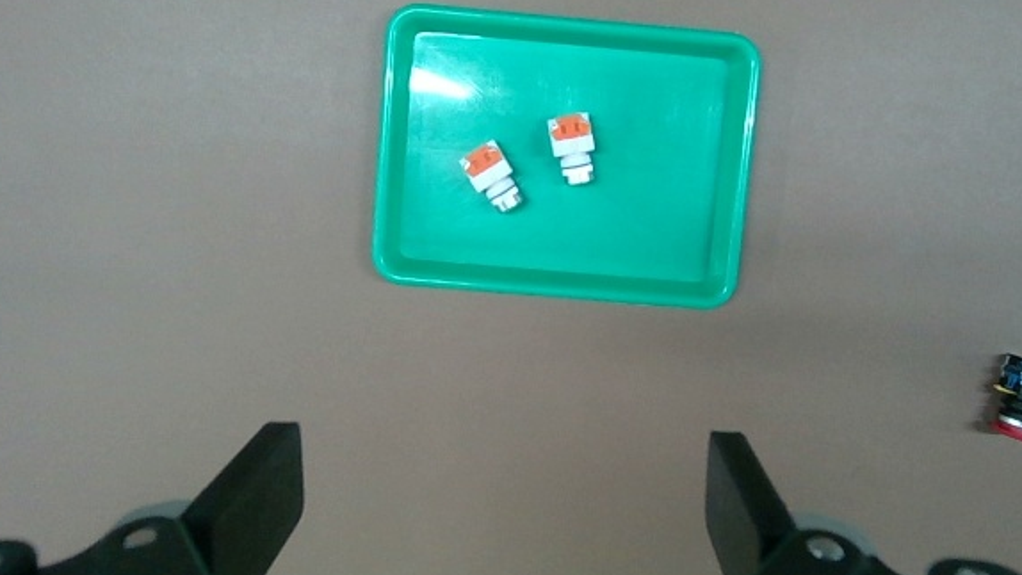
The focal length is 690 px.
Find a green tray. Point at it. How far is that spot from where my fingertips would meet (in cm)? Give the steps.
Where the fingertips would meet: at (505, 471), depth ≈ 16.4 cm
Green tray: at (647, 234), depth ≈ 66.1 cm
Ahead = object depth − fingertip depth = 66.1 − 16.4 = 49.7 cm
Right of the fingertips ≈ 10.4 cm
Down from the fingertips ≈ -4.0 cm
Distance = √(ahead² + right² + down²) = √(49.7² + 10.4² + (-4.0)²) = 50.9 cm
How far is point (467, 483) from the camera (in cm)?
68.2
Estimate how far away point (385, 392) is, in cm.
67.1
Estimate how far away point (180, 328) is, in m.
0.66
